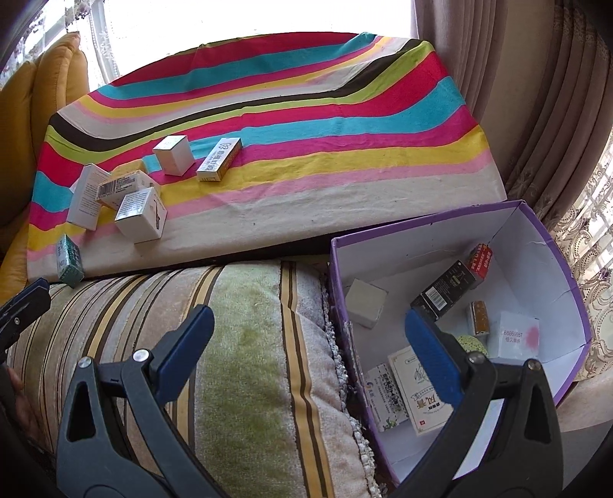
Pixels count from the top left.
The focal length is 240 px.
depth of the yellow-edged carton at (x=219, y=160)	26 centimetres.
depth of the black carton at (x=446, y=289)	24 centimetres.
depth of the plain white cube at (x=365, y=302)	24 centimetres.
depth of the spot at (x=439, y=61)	29 centimetres.
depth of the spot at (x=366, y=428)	11 centimetres.
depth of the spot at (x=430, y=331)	8 centimetres.
